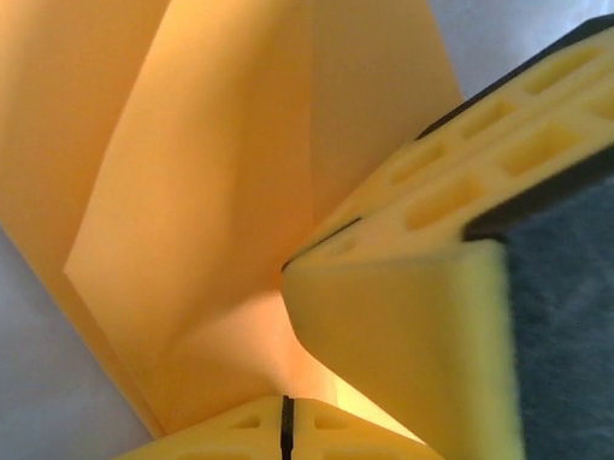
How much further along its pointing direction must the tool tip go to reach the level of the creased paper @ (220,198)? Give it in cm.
Around 1.2 cm.
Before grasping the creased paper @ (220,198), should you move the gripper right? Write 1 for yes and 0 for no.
0
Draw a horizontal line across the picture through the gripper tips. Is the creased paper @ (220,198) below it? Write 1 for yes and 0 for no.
0.
